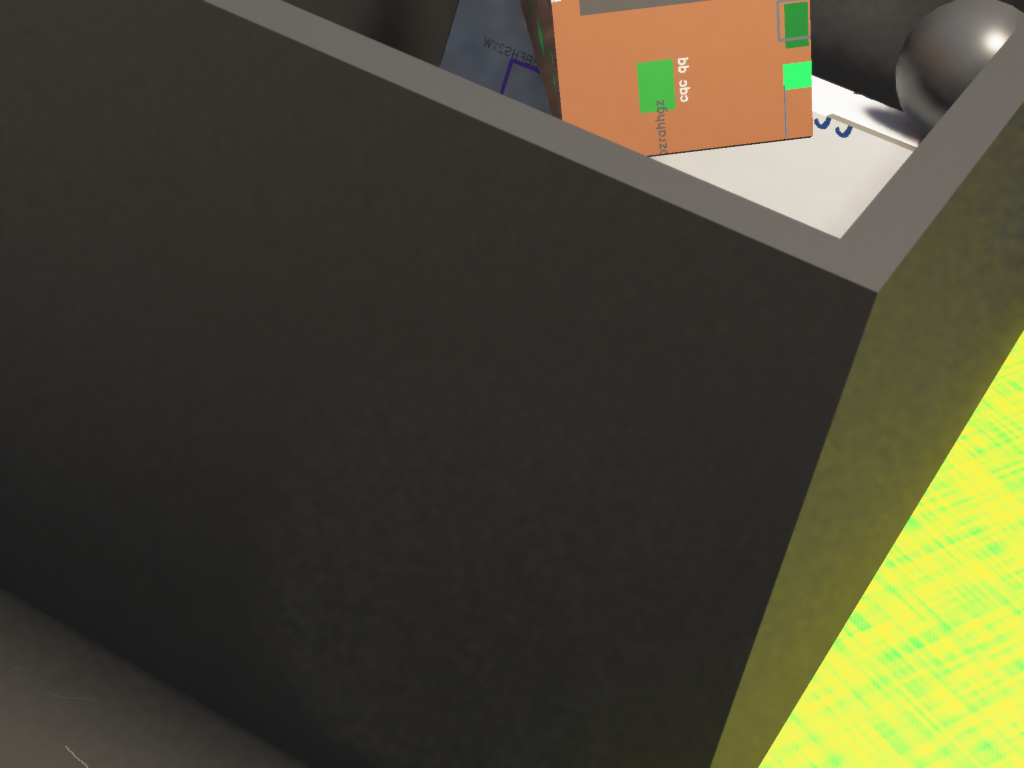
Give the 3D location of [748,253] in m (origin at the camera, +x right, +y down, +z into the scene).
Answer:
(0.047, -0.026, 0.356)

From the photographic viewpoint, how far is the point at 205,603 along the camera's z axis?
0.500 metres

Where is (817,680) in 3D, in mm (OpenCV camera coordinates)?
(97, 94, 571)

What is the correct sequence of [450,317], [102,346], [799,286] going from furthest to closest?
[102,346], [450,317], [799,286]

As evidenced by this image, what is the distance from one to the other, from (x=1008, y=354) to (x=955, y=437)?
0.254 ft

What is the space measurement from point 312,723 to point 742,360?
7.68 inches

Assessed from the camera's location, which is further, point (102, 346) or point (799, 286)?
point (102, 346)

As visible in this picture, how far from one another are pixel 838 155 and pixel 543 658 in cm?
29.5

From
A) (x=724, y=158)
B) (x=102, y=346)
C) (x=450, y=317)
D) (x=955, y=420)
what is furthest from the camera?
(x=724, y=158)

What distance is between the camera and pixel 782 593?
0.413 meters

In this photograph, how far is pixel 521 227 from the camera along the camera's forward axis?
38.1cm

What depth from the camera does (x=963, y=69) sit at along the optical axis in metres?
0.647

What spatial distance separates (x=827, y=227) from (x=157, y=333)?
0.307 m

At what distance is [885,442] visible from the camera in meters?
0.469

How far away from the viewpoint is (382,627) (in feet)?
1.532

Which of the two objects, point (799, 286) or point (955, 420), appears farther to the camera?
point (955, 420)

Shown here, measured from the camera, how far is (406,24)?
0.781 m

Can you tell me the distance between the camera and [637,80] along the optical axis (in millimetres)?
519

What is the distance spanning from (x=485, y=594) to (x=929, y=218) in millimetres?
144

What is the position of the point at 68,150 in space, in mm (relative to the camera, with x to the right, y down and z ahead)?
(-108, -57, 438)

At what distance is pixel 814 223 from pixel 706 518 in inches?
12.03

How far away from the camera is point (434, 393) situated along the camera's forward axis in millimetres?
417
